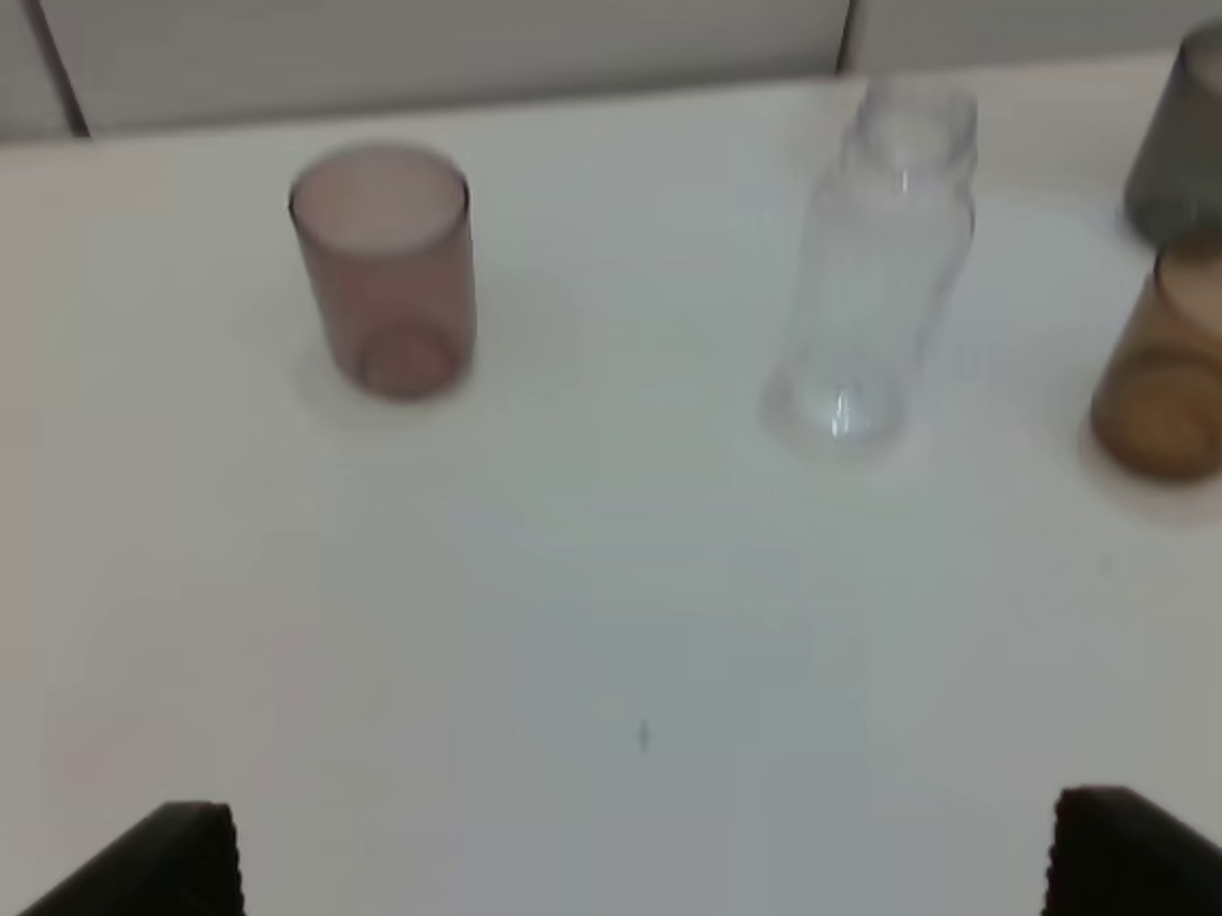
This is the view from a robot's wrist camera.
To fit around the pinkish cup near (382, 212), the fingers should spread 6.4 cm.
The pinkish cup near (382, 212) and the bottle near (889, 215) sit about 20.0 cm from each other.
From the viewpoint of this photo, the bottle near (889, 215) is 46.8 cm away.
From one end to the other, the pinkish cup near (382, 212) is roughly 10.0 cm.
